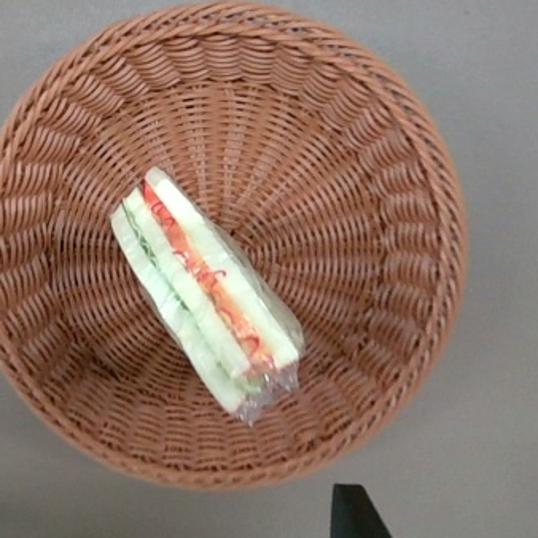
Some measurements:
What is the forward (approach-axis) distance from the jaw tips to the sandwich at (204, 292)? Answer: 0.168 metres
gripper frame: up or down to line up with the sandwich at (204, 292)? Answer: up
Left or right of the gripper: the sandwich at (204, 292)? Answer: right
